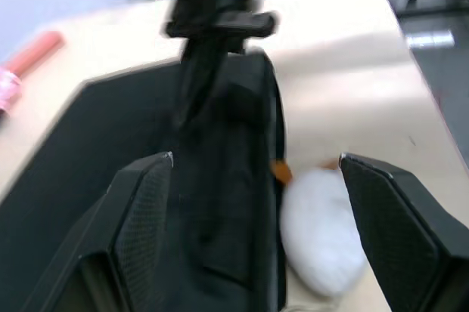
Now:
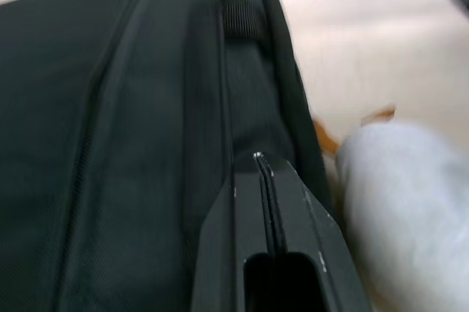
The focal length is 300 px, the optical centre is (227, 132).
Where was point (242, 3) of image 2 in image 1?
[236, 124]
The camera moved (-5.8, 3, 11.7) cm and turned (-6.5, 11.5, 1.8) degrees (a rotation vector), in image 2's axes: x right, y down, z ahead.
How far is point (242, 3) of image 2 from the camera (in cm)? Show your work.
Same point in image 1: (236, 124)
Lens distortion: small
Corrected for the turn = (236, 124) rotated by (6.5, -11.5, -1.8) degrees = (174, 90)
Shift in y = 90 − 3 = 87 px
Pixels from centre = 90 − 132 = -42 px
Depth = (focal length × move down − pixels from centre × move ahead) / shift = (300 × 3 − (-42) × 11.7) / 87 = (900 − (-491.4)) / 87 = 1391.4 / 87 = 16.0 cm
